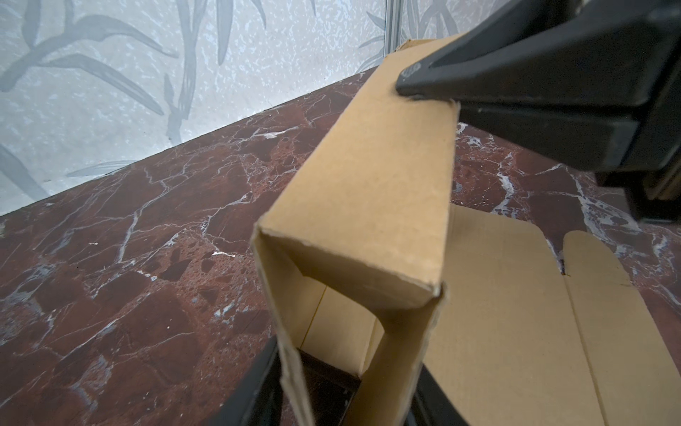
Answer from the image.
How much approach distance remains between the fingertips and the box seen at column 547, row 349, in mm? The gripper's remaining advance to be level with the box seen at column 547, row 349 is 54 mm.
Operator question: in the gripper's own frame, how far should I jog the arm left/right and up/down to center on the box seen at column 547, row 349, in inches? Aligning the claw with the box seen at column 547, row 349 in the gripper's frame takes 6.2 in to the right and 3.1 in down.
